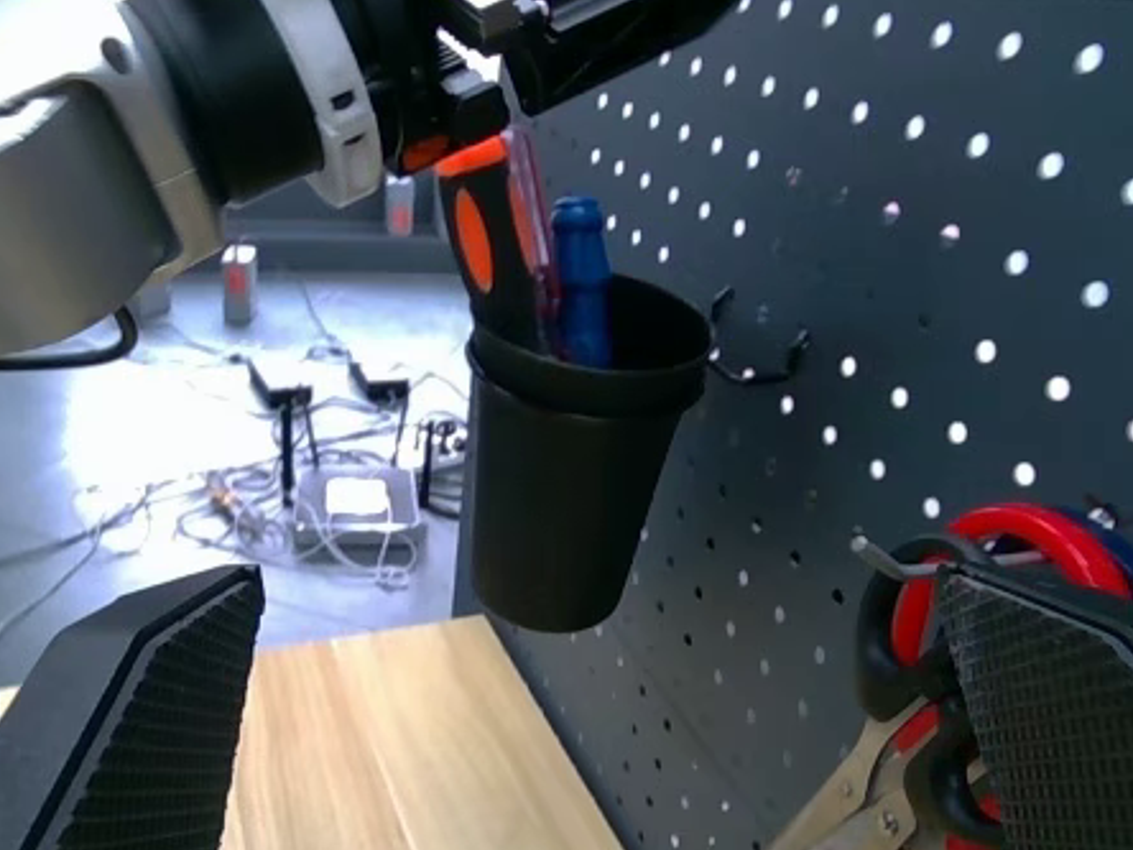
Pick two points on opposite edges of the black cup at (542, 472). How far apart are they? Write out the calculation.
True size ~ 12.5 cm
Opposite edges: (489, 607), (622, 275)
Apparent size = sqrt((622 - 489)**2 + (607 - 275)**2) = 358 px
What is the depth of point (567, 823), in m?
0.505
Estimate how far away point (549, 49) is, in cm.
20.7
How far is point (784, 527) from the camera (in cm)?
33.4
